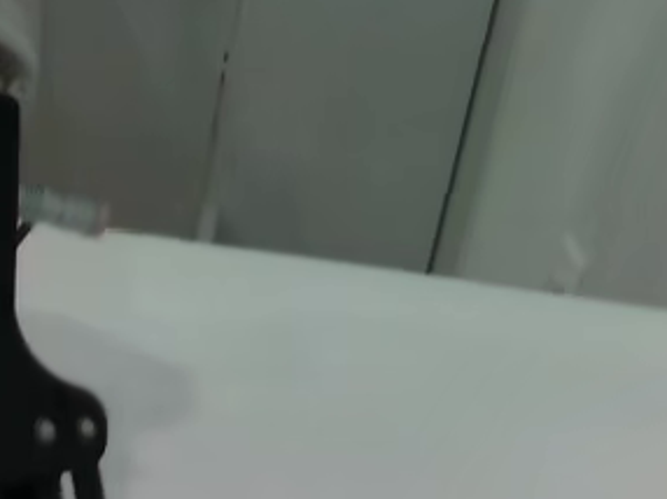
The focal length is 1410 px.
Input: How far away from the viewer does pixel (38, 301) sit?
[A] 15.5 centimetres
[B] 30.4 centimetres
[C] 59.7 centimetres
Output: C
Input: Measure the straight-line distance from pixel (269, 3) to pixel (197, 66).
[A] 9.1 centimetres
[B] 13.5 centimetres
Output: A
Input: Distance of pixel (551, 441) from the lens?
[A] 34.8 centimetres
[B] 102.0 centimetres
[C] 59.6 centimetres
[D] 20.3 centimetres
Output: C
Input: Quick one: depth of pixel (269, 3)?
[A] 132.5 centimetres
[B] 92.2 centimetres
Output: A
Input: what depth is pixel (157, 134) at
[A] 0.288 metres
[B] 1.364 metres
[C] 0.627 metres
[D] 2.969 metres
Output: B
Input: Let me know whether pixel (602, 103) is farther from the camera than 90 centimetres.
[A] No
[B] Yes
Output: B
